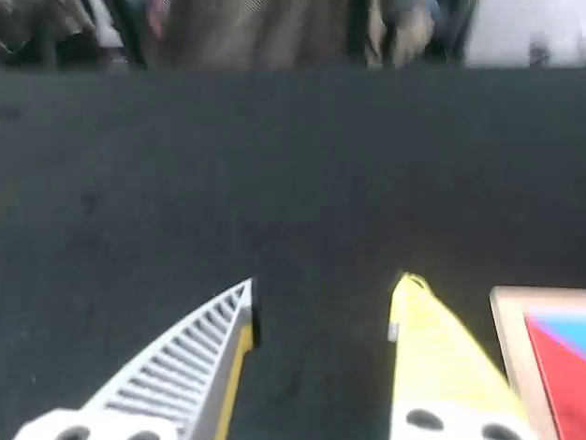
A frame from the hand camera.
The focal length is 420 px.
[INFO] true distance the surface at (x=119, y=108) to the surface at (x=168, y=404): 34.1 centimeters
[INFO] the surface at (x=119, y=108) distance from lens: 36.7 centimeters
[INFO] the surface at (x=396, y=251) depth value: 24.5 centimeters
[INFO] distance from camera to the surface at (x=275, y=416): 18.6 centimeters
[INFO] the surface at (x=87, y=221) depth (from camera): 27.5 centimeters
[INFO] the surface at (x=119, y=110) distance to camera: 36.6 centimeters
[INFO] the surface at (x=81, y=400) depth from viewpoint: 19.6 centimeters
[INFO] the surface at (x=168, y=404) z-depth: 7.9 centimeters
